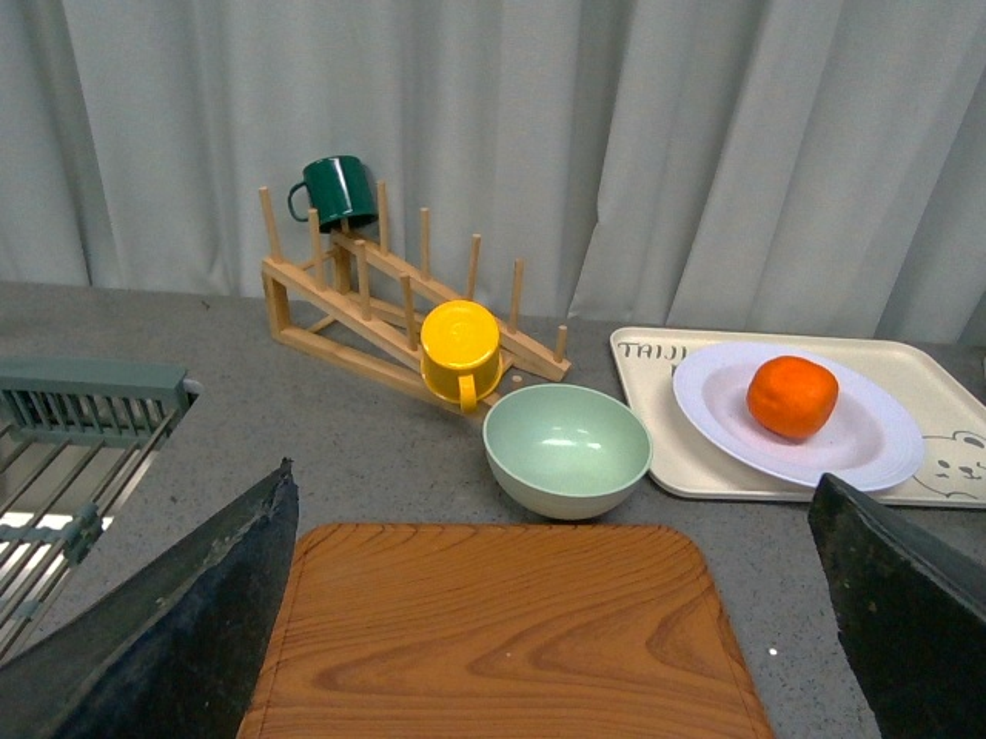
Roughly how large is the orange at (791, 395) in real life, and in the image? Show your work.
Physical size ~ 7.3 cm
Endpoints: (774, 431), (809, 361)
Size in pixels = sqrt((809 - 774)**2 + (431 - 361)**2) = 78 px
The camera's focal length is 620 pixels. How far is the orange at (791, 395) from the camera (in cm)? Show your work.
Depth = focal length * physical size / size in pixels = 620 * 7.3 / 78 = 58.0 cm
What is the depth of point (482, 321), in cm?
52.8
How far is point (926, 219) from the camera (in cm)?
71.9
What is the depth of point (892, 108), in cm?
63.1
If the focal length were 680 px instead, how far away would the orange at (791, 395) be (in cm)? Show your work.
Depth = focal length * physical size / size in pixels = 680 * 7.3 / 78 = 63.6 cm
